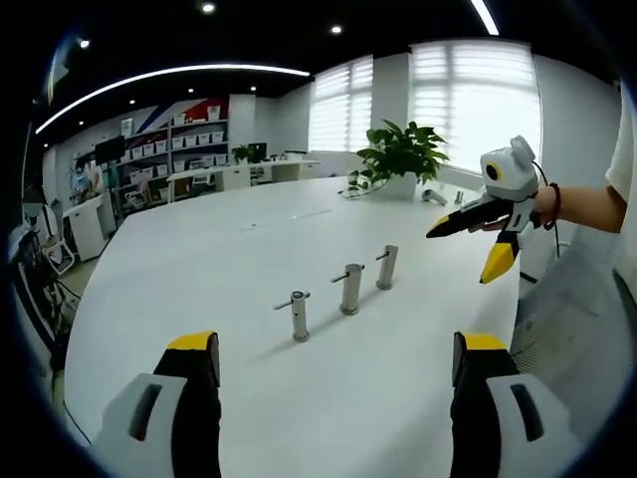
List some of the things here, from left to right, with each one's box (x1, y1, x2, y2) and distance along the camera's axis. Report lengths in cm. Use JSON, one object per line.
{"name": "white storage bin", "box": [172, 136, 184, 149], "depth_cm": 349.7}
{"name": "white storage bin", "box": [207, 106, 220, 121], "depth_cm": 381.0}
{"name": "white storage bin", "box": [215, 154, 228, 166], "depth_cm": 433.1}
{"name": "white cabinet", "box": [216, 167, 250, 191], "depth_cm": 266.3}
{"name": "green potted plant", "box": [231, 144, 256, 164], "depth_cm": 302.3}
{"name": "white window blind", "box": [309, 57, 373, 151], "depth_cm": 328.7}
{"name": "silver metal cylinder", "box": [338, 264, 364, 316], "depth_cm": 25.4}
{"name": "green potted plant", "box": [347, 120, 449, 200], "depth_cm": 81.1}
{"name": "silver metal cylinder", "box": [376, 245, 398, 290], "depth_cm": 30.5}

